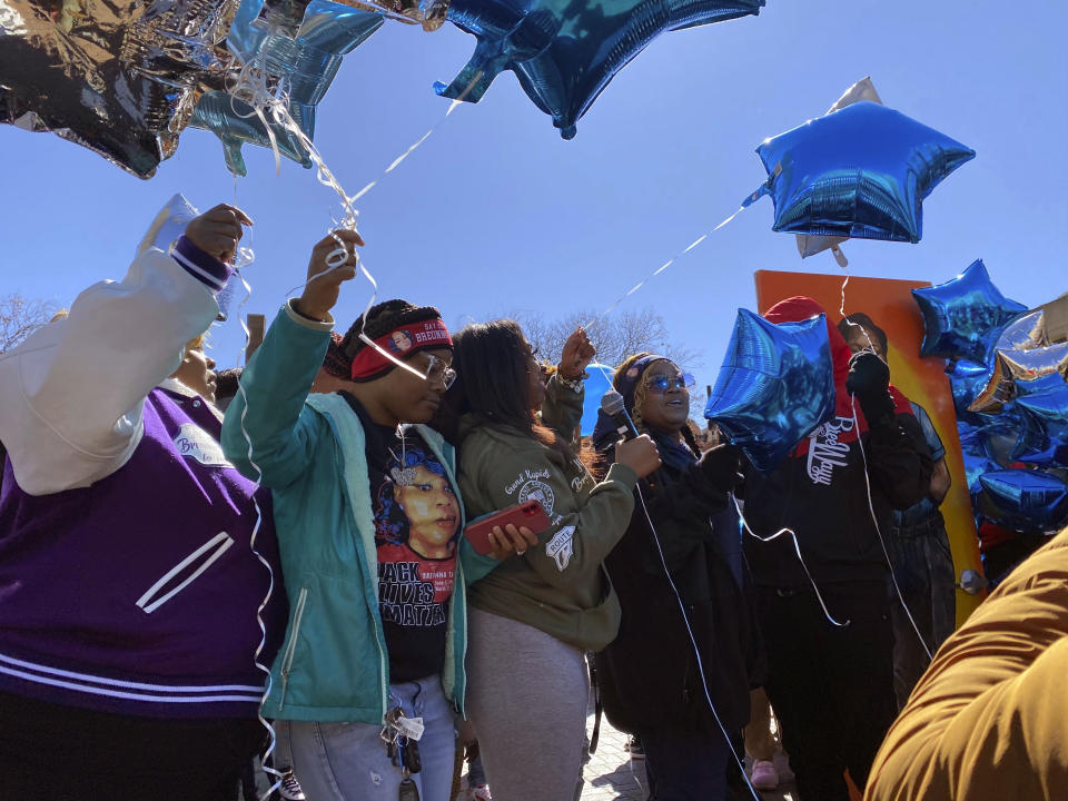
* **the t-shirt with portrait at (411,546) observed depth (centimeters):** 160.5
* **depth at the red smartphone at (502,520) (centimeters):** 164.6
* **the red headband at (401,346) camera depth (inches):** 67.1
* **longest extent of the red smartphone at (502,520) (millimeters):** 139
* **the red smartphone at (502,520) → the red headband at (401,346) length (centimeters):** 34.7
